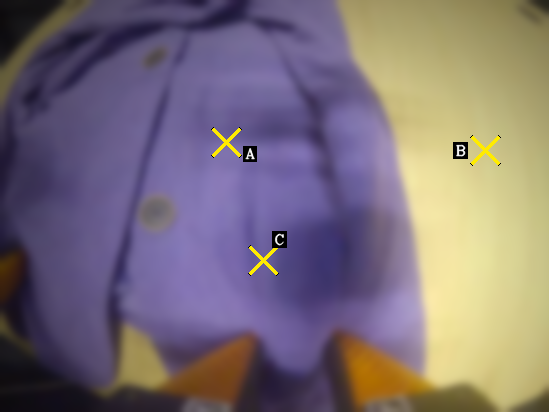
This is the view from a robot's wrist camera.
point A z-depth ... 128 millimetres
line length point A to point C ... 66 millimetres
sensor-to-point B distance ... 126 millimetres
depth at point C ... 117 millimetres
